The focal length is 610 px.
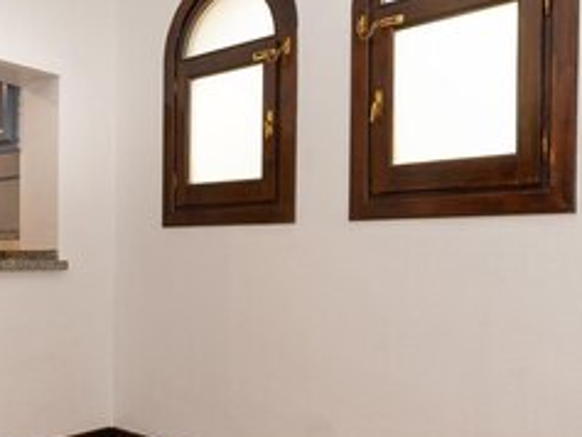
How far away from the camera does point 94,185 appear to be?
3.30 meters

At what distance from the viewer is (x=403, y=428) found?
2368 millimetres

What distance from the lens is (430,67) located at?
240 centimetres

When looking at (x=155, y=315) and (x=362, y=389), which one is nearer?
(x=362, y=389)

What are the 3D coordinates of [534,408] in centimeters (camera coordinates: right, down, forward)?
(78, 63, 212)

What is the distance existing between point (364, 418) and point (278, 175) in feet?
3.54

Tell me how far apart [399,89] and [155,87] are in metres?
1.39

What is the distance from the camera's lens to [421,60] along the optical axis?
95.2 inches

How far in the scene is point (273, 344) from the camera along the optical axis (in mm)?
2748

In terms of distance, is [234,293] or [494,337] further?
[234,293]

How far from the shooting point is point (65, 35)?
3.17 meters

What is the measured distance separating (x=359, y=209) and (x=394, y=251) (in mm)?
217

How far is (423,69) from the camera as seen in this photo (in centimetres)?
241

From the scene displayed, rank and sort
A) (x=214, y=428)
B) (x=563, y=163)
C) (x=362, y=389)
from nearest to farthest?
(x=563, y=163) < (x=362, y=389) < (x=214, y=428)

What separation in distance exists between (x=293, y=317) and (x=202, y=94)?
4.03 ft

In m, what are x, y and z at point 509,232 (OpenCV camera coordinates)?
(0.72, 0.05, 2.18)

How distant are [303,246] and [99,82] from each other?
158 centimetres

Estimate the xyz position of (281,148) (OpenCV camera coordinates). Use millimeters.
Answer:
(-64, -307, 2743)

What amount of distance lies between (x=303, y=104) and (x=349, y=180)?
416 mm

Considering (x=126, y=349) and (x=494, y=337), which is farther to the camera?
(x=126, y=349)

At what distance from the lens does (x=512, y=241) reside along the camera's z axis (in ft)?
7.13

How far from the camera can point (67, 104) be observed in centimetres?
318

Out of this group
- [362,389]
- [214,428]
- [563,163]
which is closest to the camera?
[563,163]
